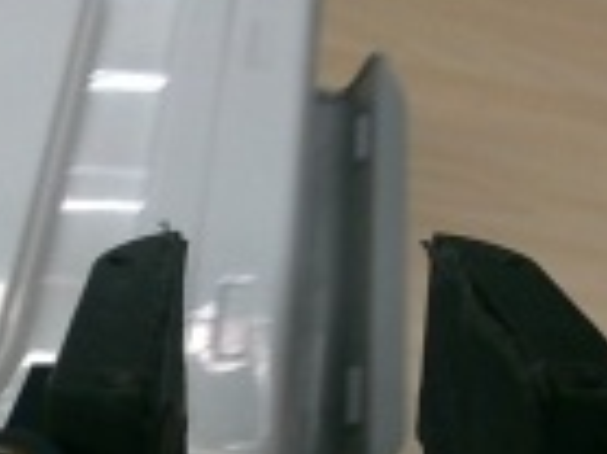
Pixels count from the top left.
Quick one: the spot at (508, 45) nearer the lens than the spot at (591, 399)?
No.
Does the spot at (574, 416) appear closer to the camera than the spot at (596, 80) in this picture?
Yes.
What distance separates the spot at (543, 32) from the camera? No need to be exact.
0.35 m.
